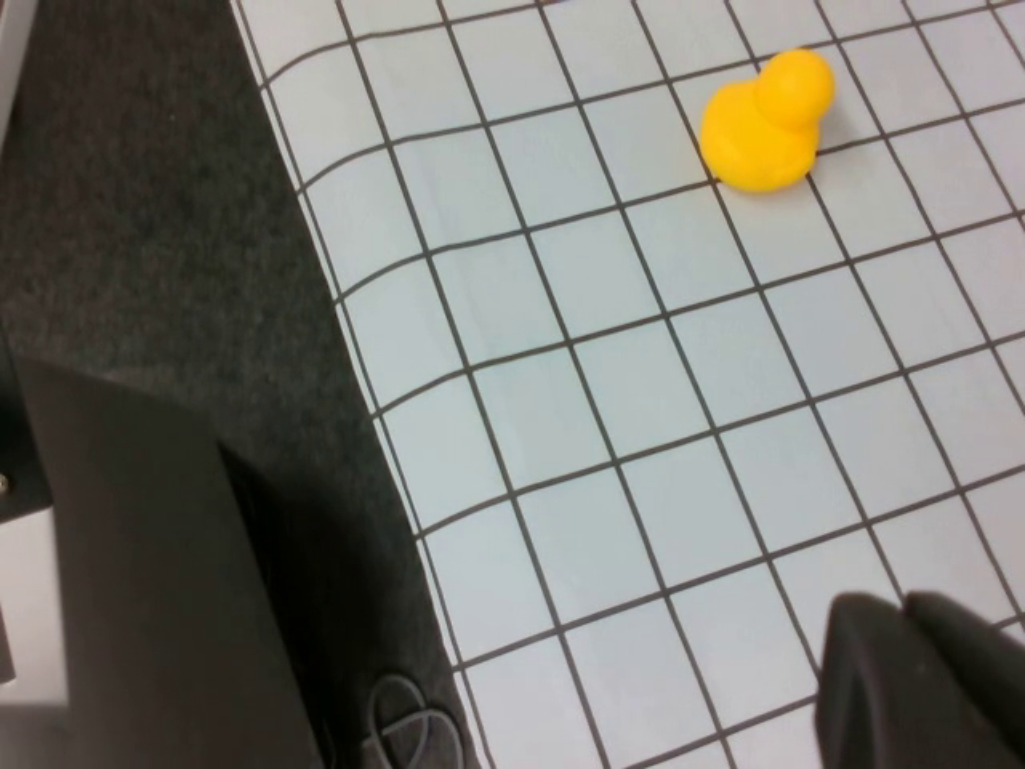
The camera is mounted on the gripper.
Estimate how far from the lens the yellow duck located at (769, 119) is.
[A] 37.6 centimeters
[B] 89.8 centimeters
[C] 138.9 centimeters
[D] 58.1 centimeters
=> [A]
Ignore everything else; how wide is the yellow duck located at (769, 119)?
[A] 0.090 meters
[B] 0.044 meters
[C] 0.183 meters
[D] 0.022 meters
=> [B]
